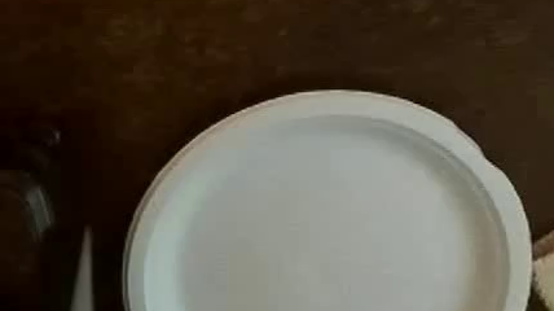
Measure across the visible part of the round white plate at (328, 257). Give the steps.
Actual size: about 25.5 cm
Edge pixels: (126, 272), (530, 272)
Apparent size = 530 - 126 = 404 px
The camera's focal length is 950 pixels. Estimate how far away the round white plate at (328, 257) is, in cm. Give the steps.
Depth = focal length * actual size / apparent size = 950 * 25.5 / 404 = 60.0 cm
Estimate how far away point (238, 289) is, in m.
0.626
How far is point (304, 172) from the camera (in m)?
0.595
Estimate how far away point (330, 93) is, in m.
0.564
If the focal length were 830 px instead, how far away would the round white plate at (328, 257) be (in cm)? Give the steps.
Depth = focal length * actual size / apparent size = 830 * 25.5 / 404 = 52.4 cm
